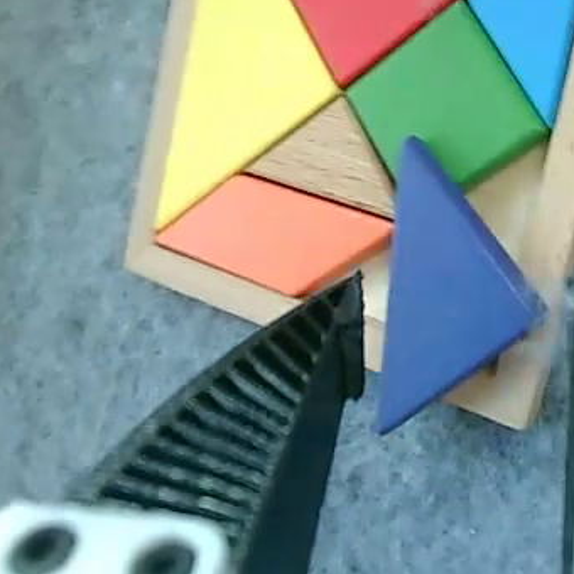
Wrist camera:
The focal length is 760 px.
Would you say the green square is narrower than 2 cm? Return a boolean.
false
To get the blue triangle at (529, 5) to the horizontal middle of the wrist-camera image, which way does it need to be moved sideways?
left
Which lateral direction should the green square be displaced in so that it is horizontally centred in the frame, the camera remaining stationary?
left
